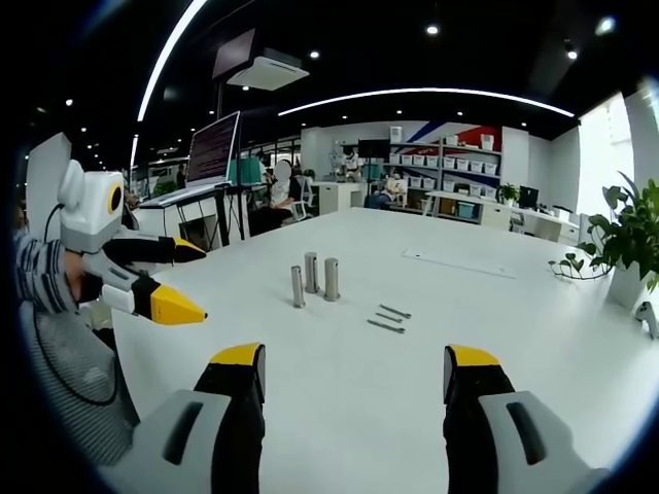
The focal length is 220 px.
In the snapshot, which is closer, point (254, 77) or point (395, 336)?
point (395, 336)

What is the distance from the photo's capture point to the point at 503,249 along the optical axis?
22.99 inches

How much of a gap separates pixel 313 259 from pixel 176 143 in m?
6.701

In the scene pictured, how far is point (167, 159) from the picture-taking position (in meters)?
4.177

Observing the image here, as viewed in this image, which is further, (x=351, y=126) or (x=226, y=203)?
(x=351, y=126)

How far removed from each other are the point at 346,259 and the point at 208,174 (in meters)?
0.570

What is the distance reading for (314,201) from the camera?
3.894 meters

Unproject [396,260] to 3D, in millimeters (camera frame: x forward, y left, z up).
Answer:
(486, -122, -21)

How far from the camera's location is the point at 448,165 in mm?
4409

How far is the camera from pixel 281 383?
0.597ft

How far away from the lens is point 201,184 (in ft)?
2.117

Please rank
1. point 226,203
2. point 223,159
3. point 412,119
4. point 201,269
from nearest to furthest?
1. point 201,269
2. point 223,159
3. point 226,203
4. point 412,119

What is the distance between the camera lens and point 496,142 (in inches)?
148.73

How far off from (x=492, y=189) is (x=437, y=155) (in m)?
1.591

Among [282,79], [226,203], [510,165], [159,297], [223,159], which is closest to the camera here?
[159,297]

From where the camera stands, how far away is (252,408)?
0.283 feet

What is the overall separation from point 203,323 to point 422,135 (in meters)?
6.015

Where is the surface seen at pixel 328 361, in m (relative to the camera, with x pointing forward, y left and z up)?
(0.215, 0.015, -0.119)

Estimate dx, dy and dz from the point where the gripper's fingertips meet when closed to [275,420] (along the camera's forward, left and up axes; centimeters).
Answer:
(1.5, 6.3, -8.4)

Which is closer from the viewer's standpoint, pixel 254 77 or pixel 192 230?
pixel 192 230

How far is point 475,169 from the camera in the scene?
13.384ft

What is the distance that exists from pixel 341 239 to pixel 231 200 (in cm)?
175.2

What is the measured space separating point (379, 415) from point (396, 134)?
5869mm

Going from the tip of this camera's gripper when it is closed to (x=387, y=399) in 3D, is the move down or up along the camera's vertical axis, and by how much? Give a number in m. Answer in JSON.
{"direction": "down", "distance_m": 0.076}

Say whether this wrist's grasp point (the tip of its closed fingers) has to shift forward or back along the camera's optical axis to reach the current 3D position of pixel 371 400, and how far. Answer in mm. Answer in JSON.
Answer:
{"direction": "forward", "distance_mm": 41}

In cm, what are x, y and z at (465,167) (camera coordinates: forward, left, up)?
(418.3, -281.8, 194.5)

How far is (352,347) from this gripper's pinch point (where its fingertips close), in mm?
122
